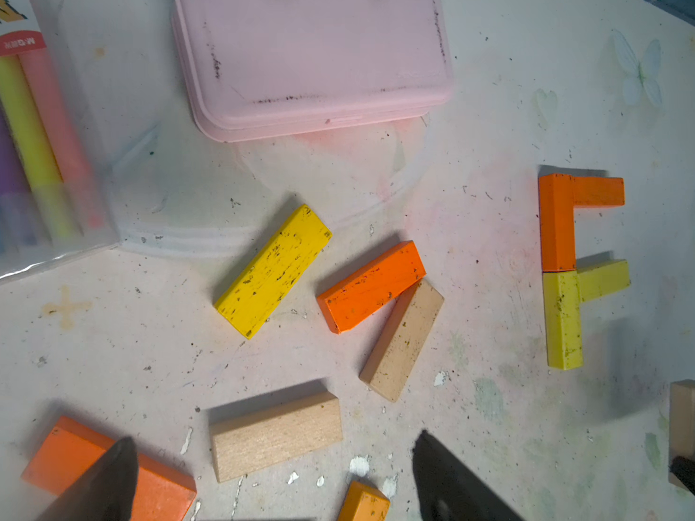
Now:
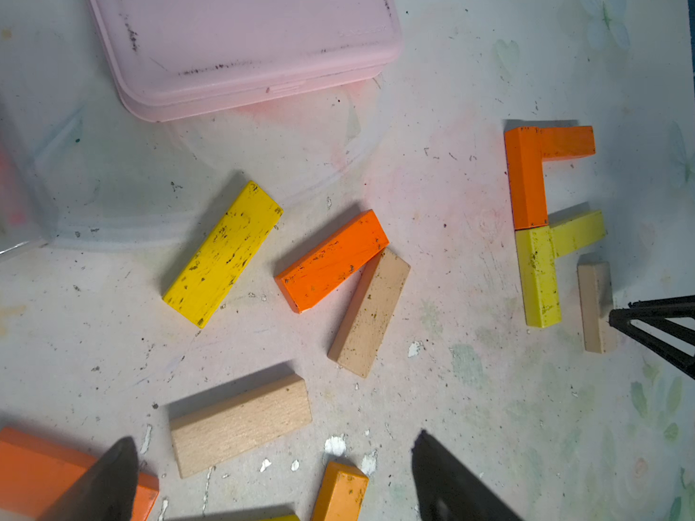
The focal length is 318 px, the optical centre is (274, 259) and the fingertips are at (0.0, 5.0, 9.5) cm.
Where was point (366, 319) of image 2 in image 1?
[400, 345]
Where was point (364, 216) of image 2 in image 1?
[404, 246]
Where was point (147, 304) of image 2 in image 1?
[199, 311]
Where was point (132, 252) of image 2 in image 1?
[190, 261]
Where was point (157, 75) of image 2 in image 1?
[234, 102]
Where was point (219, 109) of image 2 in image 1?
[280, 135]
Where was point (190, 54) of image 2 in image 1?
[263, 84]
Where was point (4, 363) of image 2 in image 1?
[67, 355]
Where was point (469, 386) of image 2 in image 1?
[489, 420]
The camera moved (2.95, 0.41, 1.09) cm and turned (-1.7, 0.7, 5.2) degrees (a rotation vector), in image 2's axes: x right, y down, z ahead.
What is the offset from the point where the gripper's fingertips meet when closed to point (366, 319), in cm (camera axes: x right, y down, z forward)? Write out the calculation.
Match in image 1: (400, 345)
Lens distortion: small
Corrected for the turn = (400, 345) rotated by (1.7, -0.7, -5.2) degrees = (401, 323)
Disparity in x = 401 − 366 = 35 px
Pixels from centre = 401 − 274 = 127 px
Depth = (focal length × move right − pixels from centre × move ahead) / disparity = (318 × 2.95 − 127 × 1.09) / 35 = (938.1 − 138.43) / 35 = 799.67 / 35 = 22.8 cm
Right of the camera ≈ 6.6 cm
Down from the camera ≈ 4.0 cm
Offset = (right, down, depth) − fingertips = (6.6, 4.0, 22.8) − (0.0, 5.0, 9.5) = (6.6, -1.0, 13.3) cm
Between the fingers? no
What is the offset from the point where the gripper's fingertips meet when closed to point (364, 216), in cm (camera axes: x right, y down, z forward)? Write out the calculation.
Match in image 1: (404, 246)
Lens distortion: small
Corrected for the turn = (404, 246) rotated by (1.7, -0.7, -5.2) degrees = (398, 225)
Disparity in x = 398 − 364 = 34 px
Pixels from centre = 398 − 274 = 124 px
Depth = (focal length × move right − pixels from centre × move ahead) / disparity = (318 × 2.95 − 124 × 1.09) / 34 = (938.1 − 135.16) / 34 = 802.94 / 34 = 23.6 cm
Right of the camera ≈ 6.6 cm
Down from the camera ≈ -3.0 cm
Offset = (right, down, depth) − fingertips = (6.6, -3.0, 23.6) − (0.0, 5.0, 9.5) = (6.6, -8.0, 14.1) cm
Between the fingers? no
